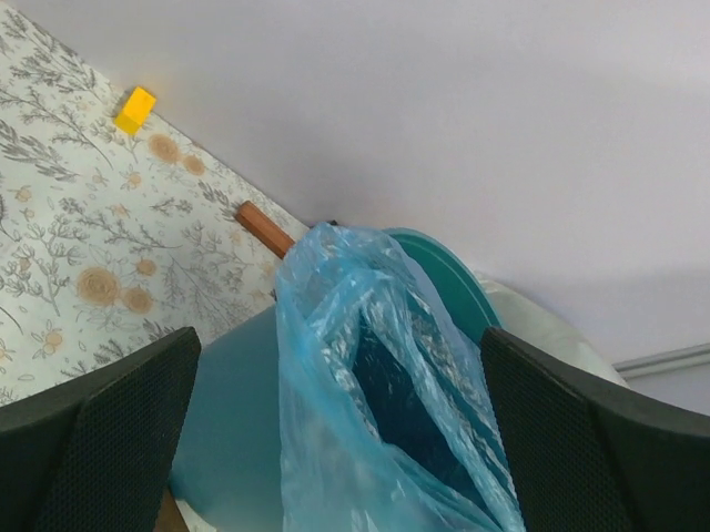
From the jaws, how far left or right is the trash bag at (361, 432)? Tell me briefly.
Answer: About 0.008 m right.
How far must you still advance to be level with the trash bag at (361, 432)? Tell me briefly.
Answer: The trash bag at (361, 432) is 0.010 m ahead.
